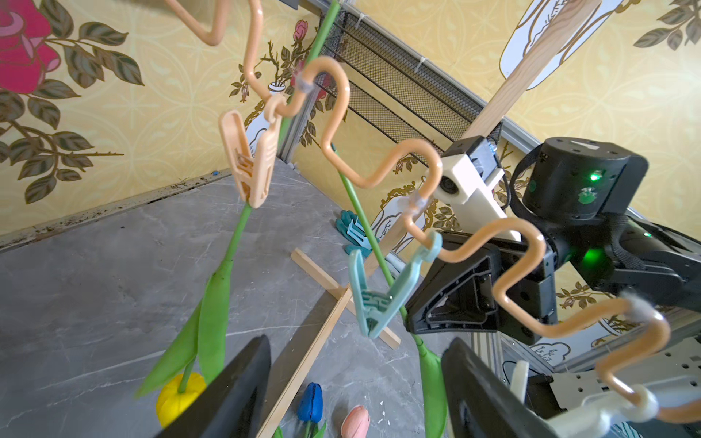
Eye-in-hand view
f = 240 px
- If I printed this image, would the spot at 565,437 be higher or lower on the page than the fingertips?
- Lower
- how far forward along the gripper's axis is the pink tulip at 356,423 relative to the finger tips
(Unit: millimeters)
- Approximately 113mm
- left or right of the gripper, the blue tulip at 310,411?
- Left
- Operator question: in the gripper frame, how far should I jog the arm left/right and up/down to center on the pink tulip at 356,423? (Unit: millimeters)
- 6mm right, 303mm down
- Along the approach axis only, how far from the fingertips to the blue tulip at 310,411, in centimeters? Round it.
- Approximately 11cm
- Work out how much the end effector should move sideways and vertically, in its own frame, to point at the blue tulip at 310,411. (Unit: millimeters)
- 54mm left, 270mm down
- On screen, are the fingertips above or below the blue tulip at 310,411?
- Above
